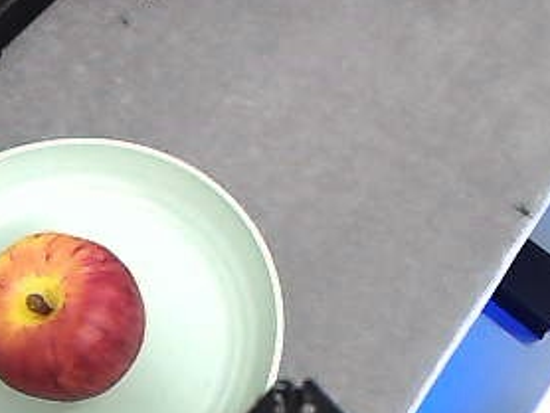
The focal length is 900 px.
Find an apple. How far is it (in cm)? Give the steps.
Location: (56, 309)
Edge pixels: (33, 393), (84, 240)
Size in pixels = √((84 - 33)² + (393 - 240)²) = 161 px
Physical size ≈ 6.8 cm
Distance = focal length · physical size / size in pixels = 900 · 6.8 / 161 = 38.0 cm
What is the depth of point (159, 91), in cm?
49.7
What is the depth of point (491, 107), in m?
0.498
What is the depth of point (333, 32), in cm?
51.7
